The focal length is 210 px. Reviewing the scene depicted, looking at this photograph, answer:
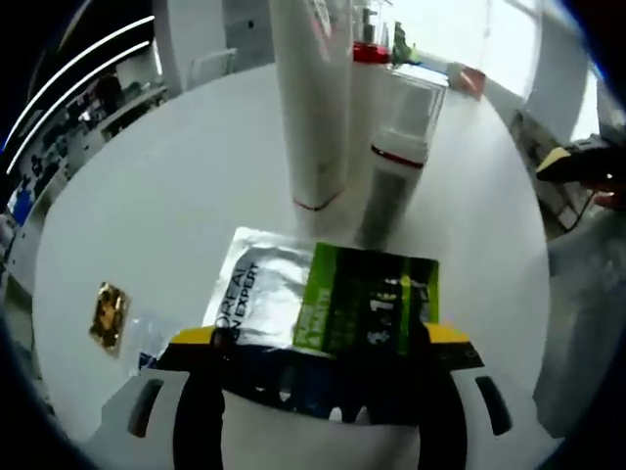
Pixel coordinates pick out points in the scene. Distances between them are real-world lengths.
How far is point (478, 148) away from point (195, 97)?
2.620 feet

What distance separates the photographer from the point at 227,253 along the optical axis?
153mm

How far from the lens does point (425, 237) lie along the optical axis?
0.531 feet

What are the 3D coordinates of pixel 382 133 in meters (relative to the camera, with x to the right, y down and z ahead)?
(0.029, -0.045, 0.083)

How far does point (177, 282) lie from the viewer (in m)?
0.137

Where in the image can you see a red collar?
(370, 54)

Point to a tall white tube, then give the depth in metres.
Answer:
(313, 98), 0.077 metres

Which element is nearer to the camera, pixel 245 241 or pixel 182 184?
pixel 245 241

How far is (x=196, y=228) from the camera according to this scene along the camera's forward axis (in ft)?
0.550

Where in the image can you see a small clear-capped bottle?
[397, 165]

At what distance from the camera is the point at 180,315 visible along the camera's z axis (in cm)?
12.1

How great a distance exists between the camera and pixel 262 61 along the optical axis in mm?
2107

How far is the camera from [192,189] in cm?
20.0

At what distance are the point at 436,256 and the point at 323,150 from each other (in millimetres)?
123

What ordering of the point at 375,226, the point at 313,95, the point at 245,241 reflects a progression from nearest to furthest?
the point at 313,95, the point at 375,226, the point at 245,241

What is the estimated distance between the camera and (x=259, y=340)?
4.44 inches

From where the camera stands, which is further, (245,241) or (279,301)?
(245,241)

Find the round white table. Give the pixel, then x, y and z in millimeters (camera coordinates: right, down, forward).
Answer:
(156, 186), at (-212, -63, 209)

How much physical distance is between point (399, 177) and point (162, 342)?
18.9 centimetres

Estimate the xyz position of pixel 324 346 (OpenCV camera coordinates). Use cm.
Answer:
(0.4, 6.6, 11.1)

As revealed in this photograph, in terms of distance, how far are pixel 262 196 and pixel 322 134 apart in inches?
4.33

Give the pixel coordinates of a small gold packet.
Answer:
(107, 312)
